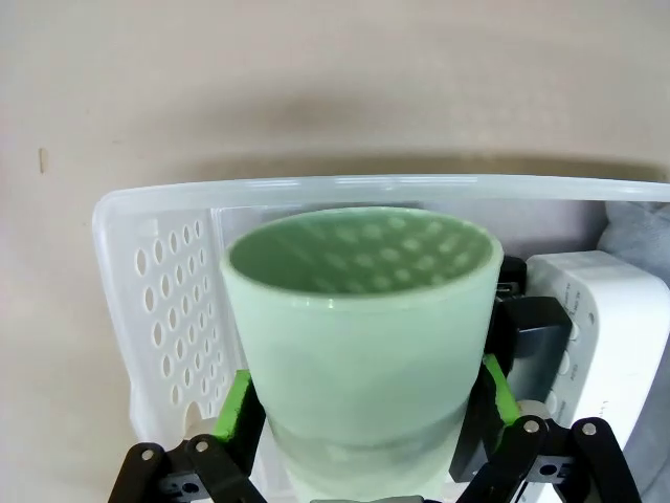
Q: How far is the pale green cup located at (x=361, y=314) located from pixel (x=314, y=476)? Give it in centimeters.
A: 7.2 centimeters
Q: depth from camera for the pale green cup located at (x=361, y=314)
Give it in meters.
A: 0.078 meters
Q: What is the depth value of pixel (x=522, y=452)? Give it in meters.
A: 0.080 meters
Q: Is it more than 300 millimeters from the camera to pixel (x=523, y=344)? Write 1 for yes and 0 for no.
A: 0
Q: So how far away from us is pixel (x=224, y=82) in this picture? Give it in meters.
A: 0.150 meters
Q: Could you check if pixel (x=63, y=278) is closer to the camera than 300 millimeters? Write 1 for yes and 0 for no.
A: 1
